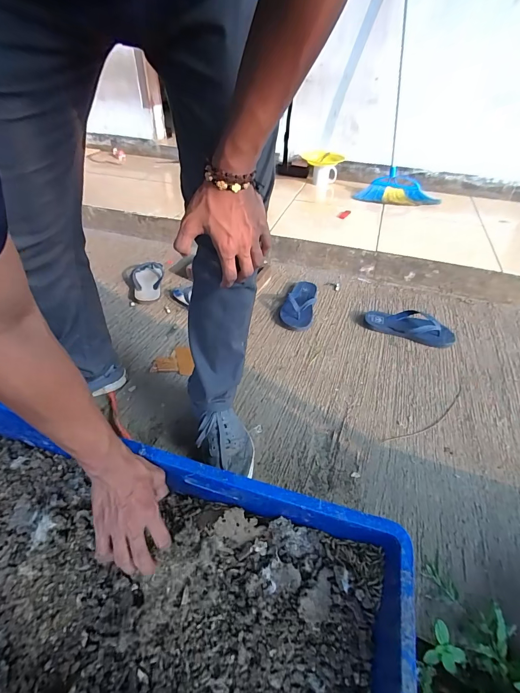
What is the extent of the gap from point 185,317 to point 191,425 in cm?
41.0

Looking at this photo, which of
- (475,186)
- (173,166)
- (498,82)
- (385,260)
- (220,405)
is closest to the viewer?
(220,405)

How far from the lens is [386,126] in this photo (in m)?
1.518

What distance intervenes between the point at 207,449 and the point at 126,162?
6.661 feet

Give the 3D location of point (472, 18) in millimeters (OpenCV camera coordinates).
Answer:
(832, -1284, 1292)

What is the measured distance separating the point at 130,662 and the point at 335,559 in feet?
0.937

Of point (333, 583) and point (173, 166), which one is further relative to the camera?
point (173, 166)

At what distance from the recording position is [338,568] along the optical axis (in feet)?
1.508

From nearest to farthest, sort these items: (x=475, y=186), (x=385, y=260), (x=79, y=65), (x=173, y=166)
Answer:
(x=79, y=65)
(x=385, y=260)
(x=475, y=186)
(x=173, y=166)

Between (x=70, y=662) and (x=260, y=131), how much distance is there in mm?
667

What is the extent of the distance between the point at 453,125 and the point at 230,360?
1.678m

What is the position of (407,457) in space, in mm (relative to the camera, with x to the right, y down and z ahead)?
(316, 239, 708)

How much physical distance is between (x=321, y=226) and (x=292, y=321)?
975mm

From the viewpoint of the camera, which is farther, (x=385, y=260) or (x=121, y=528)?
(x=385, y=260)

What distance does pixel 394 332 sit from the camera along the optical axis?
0.991m

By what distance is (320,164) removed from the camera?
1.695 metres

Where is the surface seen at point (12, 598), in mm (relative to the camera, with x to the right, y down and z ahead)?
(-335, 342, 446)

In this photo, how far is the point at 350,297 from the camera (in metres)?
1.143

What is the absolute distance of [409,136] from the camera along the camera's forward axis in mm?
1553

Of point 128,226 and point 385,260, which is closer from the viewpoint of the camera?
point 385,260

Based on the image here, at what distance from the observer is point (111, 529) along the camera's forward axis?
0.416 m

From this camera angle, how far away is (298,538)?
0.483 m

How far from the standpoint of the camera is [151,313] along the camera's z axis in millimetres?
1057
